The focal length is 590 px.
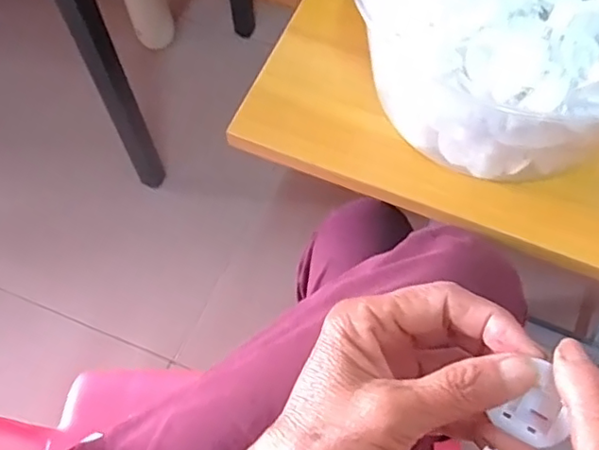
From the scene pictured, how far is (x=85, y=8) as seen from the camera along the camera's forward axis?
0.715 m

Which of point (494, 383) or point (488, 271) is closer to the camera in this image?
point (494, 383)

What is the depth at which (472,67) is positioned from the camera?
0.352m

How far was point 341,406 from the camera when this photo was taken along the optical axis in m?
0.204

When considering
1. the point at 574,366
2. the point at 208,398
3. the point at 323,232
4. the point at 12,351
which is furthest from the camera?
the point at 12,351

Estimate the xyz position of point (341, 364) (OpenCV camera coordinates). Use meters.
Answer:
(0.016, 0.052, 0.216)

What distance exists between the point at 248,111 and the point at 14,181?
0.996 metres

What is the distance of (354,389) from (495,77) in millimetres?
222

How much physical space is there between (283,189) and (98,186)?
2.013ft

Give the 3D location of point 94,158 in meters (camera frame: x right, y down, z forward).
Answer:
(-0.451, -0.141, 1.360)

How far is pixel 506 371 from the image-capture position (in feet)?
0.668

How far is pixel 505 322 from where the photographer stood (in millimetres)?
215

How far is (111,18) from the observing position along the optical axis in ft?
3.663

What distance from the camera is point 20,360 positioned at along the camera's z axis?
122.6 cm

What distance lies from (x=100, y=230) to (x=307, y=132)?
3.332 ft

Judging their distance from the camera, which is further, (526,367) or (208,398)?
(208,398)

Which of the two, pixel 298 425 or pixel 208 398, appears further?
pixel 208 398

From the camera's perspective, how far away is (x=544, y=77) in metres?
0.340

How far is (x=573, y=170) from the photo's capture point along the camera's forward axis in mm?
456

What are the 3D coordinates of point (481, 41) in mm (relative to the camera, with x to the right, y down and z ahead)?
(105, -103, 352)

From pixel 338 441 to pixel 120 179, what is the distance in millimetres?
1279

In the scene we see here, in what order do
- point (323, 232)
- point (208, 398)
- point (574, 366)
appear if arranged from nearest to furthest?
point (574, 366), point (208, 398), point (323, 232)

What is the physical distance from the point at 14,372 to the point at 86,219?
0.363 m
